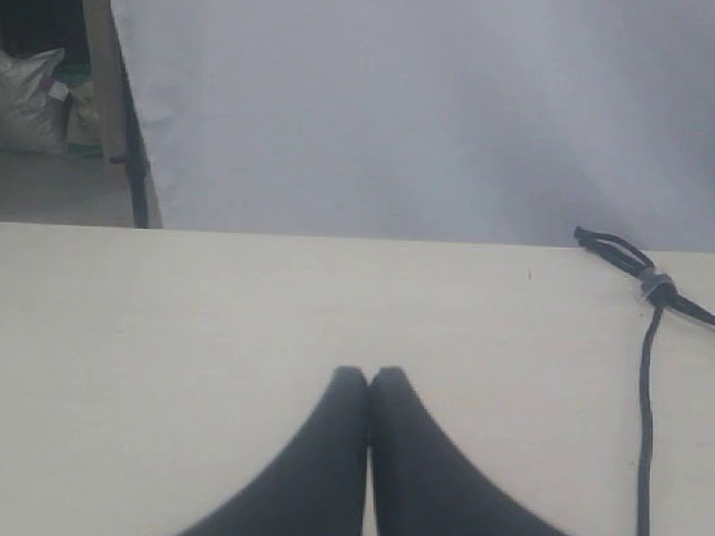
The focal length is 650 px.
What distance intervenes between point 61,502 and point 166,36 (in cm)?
47.0

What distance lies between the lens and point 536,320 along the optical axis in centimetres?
54.1

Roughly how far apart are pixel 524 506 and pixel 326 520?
0.33 meters

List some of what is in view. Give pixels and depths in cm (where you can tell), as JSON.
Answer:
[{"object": "white bag", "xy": [20, 90], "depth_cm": 215.4}, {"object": "band", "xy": [657, 287]}]

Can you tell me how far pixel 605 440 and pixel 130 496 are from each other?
28.6 centimetres

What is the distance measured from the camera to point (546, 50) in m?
0.66

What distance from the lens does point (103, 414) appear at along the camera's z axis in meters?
0.42

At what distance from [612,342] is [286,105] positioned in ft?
1.30

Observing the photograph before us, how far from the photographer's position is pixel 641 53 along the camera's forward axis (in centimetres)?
65.6

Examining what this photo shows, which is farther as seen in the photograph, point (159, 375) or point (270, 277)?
point (270, 277)

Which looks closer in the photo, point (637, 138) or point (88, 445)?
point (88, 445)

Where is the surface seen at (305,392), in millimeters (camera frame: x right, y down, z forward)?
(-35, 84, 443)

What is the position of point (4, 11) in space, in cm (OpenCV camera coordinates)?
(-114.8, -83.8, 215.7)

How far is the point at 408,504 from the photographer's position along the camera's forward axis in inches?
2.85

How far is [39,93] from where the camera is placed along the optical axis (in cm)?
215.8

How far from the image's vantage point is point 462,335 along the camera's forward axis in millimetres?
515

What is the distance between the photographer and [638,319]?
551 millimetres

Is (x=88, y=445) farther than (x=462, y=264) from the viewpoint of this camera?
No
